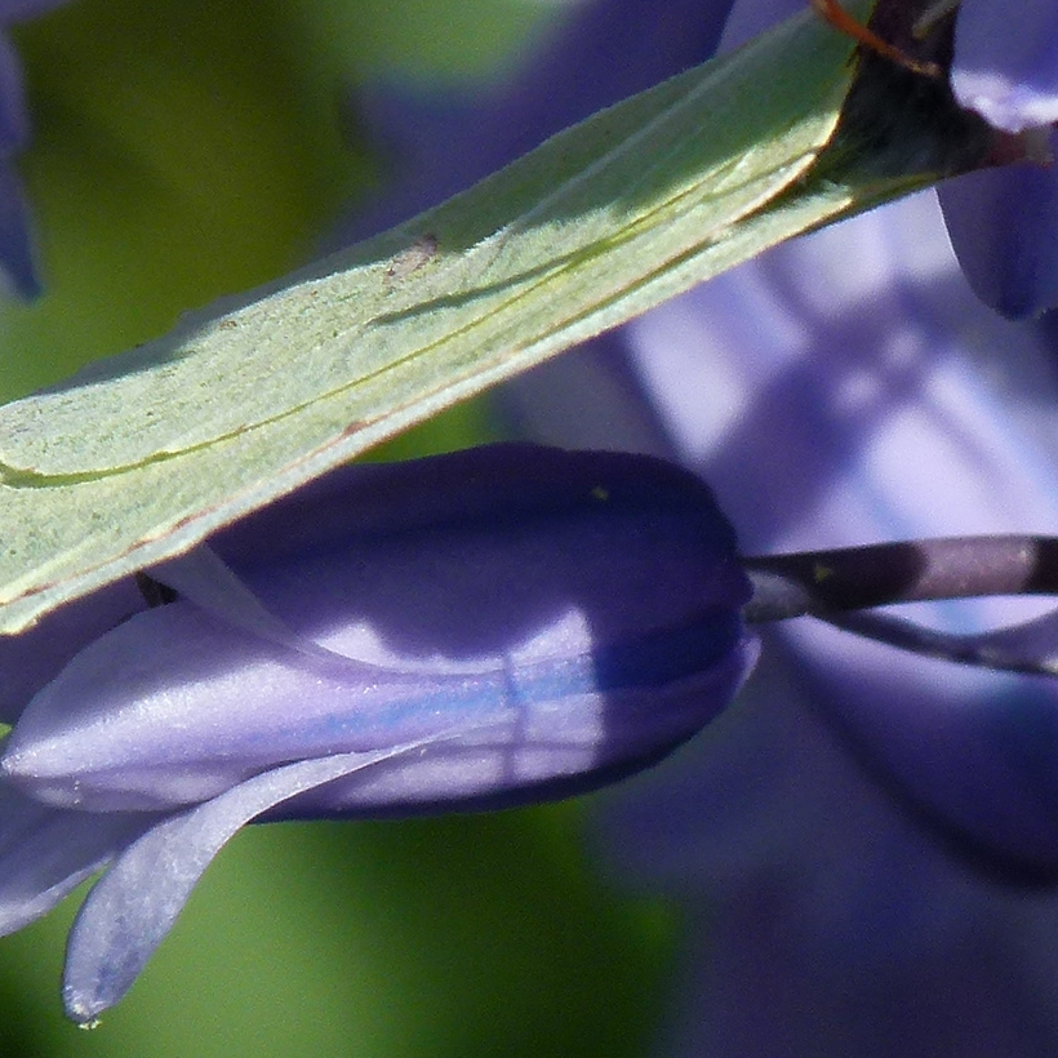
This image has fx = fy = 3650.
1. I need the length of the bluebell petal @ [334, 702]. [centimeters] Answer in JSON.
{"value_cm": 1.5}
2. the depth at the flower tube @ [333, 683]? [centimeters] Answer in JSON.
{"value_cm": 7.8}
